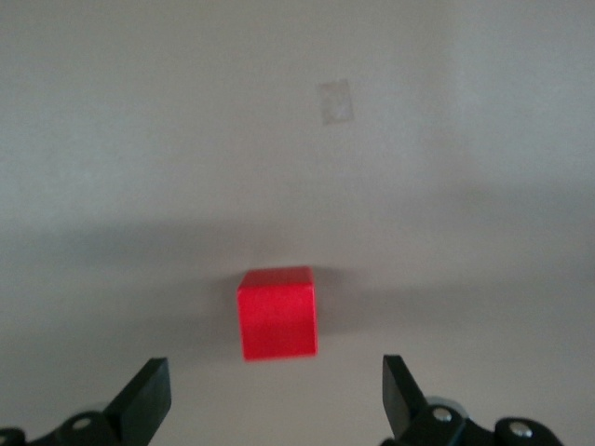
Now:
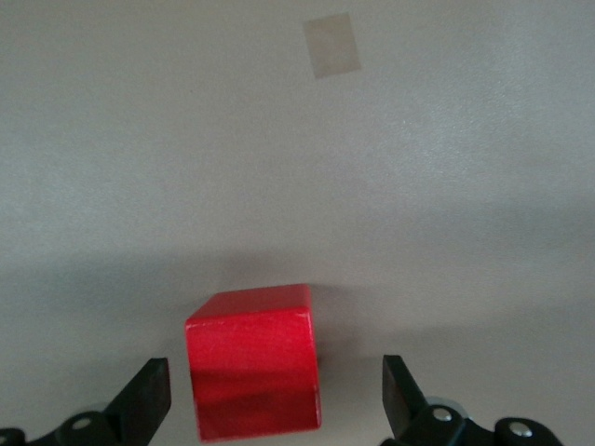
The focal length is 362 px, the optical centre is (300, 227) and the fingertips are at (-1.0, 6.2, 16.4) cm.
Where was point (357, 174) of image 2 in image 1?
[348, 192]
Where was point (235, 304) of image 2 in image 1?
[264, 278]
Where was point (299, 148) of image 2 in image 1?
[307, 172]
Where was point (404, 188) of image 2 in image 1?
[380, 204]
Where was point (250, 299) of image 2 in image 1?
[274, 275]
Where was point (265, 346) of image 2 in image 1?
[285, 306]
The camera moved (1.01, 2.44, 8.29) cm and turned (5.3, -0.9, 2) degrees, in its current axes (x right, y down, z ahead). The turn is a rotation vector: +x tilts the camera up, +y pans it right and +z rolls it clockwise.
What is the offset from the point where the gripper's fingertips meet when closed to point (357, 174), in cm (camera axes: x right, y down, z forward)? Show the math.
Same point in image 1: (348, 192)
Lens distortion: small
With the camera's turn undone = (348, 192) rotated by (-5.3, 0.9, -2) degrees = (353, 224)
Disparity in y = 224 − 174 = 50 px
Pixels from centre = 224 − 227 = -3 px
Depth = (focal length × move down − pixels from centre × move ahead) ÷ disparity = (362 × 2.44 − (-3) × 8.29) ÷ 50 = (883.28 − (-24.87)) ÷ 50 = 908.15 ÷ 50 = 18.2 cm
Right of the camera = (x − centre x) × depth ÷ focal length = (357 − 300) × 18.2 ÷ 362 = 2.9 cm
Down from the camera = (y − centre y) × depth ÷ focal length = (174 − 227) × 18.2 ÷ 362 = -2.7 cm
From the fingertips = (right, down, depth) − fingertips = (2.9, -2.7, 18.2) − (-1.0, 6.2, 16.4) = (3.9, -8.9, 1.8) cm
Between the fingers? no
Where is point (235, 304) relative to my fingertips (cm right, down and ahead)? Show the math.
Same point in image 1: (264, 278)
Lens distortion: small
With the camera's turn undone = (264, 278) rotated by (-5.3, 0.9, -2) degrees = (272, 314)
Disparity in x = 272 − 235 = 37 px
Pixels from centre = 272 − 300 = -28 px
Depth = (focal length × move right − pixels from centre × move ahead) ÷ disparity = (362 × 1.01 − (-28) × 8.29) ÷ 37 = (365.62 − (-232.12)) ÷ 37 = 597.74 ÷ 37 = 16.2 cm
Right of the camera = (x − centre x) × depth ÷ focal length = (235 − 300) × 16.2 ÷ 362 = -2.9 cm
Down from the camera = (y − centre y) × depth ÷ focal length = (304 − 227) × 16.2 ÷ 362 = 3.4 cm
From the fingertips = (right, down, depth) − fingertips = (-2.9, 3.4, 16.2) − (-1.0, 6.2, 16.4) = (-1.9, -2.8, -0.2) cm
Between the fingers? no
